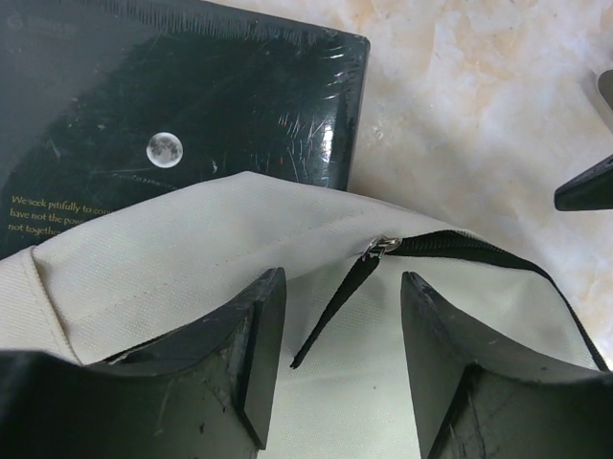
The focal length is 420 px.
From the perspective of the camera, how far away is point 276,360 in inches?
5.03

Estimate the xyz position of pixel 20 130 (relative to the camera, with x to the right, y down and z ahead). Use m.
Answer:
(-0.110, -0.038, 0.168)

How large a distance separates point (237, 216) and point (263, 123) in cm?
4.7

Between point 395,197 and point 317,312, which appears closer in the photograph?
point 317,312

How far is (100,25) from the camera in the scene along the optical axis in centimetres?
16.9

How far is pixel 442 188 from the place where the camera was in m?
0.223

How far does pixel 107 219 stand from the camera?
0.159m

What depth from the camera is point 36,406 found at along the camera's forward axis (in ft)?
0.116

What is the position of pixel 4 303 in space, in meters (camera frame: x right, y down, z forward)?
(-0.106, 0.026, 0.153)

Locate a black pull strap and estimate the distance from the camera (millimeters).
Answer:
(334, 306), 150 millimeters

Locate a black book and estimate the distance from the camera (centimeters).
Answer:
[157,124], 17.2 centimeters

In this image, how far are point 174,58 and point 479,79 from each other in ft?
0.519

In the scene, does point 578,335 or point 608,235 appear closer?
point 578,335

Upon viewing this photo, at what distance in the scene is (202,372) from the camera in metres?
0.067

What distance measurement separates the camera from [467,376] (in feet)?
0.211

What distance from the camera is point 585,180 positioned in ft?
0.459

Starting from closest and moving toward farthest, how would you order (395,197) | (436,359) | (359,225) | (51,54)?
(436,359)
(359,225)
(51,54)
(395,197)

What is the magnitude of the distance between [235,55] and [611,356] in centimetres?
26.8

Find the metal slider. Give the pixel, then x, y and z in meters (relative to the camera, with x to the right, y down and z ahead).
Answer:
[375, 248], at (0.024, 0.006, 0.142)

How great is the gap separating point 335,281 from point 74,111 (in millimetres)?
122
